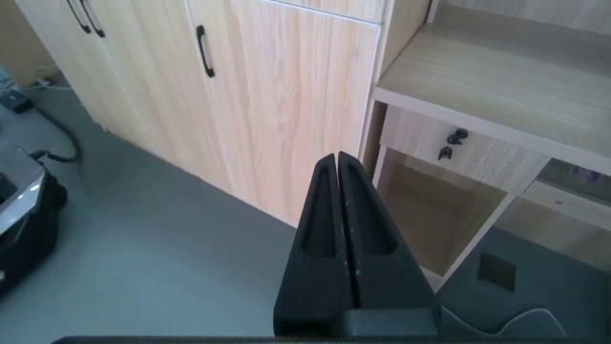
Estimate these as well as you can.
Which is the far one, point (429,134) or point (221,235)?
point (221,235)
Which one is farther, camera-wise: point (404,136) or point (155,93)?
point (155,93)
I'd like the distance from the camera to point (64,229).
roughly 111.5 centimetres
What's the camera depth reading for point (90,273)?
roughly 102.0 centimetres
